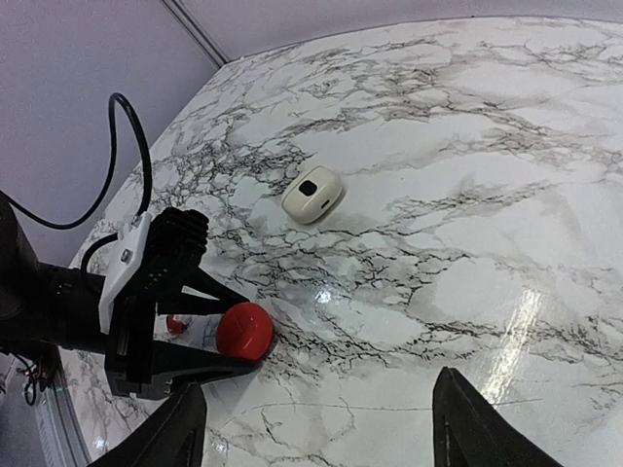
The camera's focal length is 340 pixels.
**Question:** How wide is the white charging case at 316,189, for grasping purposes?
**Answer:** about 2.0 in

